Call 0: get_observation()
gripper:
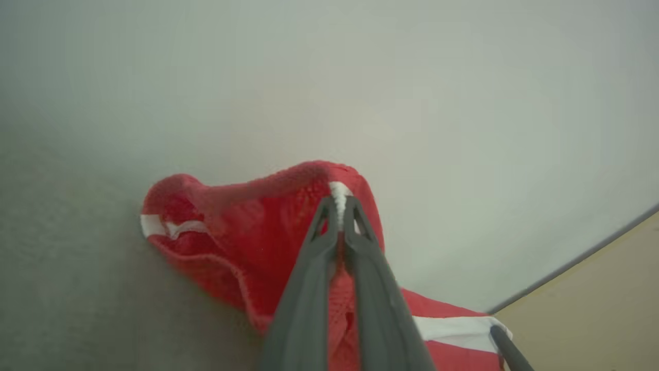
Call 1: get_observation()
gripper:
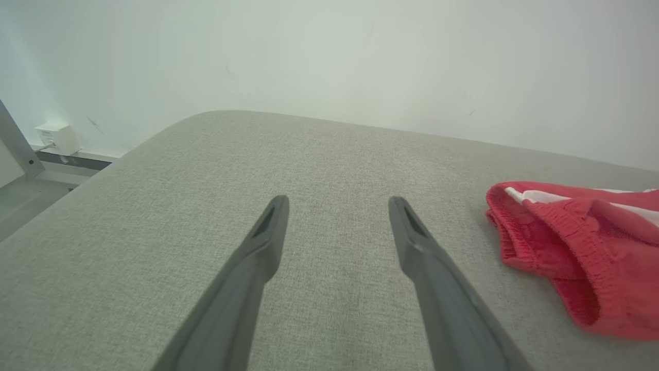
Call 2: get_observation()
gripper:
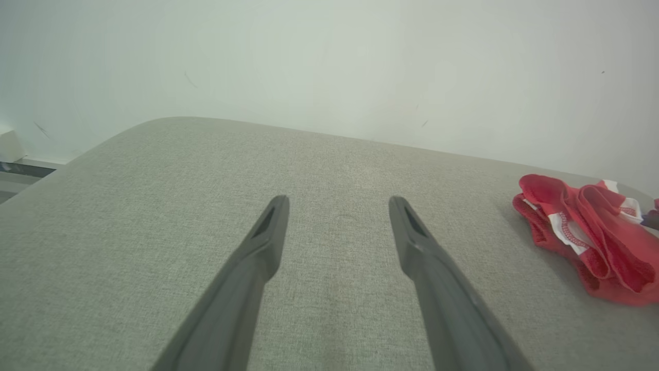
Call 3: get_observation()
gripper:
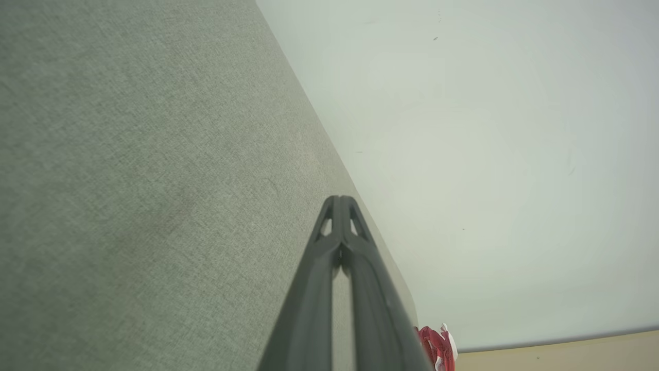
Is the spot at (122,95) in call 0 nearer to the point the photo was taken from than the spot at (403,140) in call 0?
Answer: Yes.
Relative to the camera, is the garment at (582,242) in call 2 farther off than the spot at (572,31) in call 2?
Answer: No.
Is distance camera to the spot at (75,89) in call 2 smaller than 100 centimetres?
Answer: Yes.
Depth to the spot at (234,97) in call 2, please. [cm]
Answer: Roughly 60.2 centimetres.
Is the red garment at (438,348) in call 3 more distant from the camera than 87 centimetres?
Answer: No.
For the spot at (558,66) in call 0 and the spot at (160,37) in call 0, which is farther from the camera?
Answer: It would be the spot at (558,66) in call 0.
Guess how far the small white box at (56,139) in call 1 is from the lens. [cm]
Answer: Close to 64.9 centimetres.
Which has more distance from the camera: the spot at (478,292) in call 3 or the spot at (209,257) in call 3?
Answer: The spot at (478,292) in call 3, by depth.
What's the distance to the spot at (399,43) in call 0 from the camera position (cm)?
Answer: Approximately 31.3 centimetres.
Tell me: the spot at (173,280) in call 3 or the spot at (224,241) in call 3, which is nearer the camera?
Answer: It's the spot at (173,280) in call 3.
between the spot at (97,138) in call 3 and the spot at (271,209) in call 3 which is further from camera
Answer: Looks like the spot at (271,209) in call 3.
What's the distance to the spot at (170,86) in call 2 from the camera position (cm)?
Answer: Maybe 58.6 centimetres.
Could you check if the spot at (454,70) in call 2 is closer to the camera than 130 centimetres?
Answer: Yes.
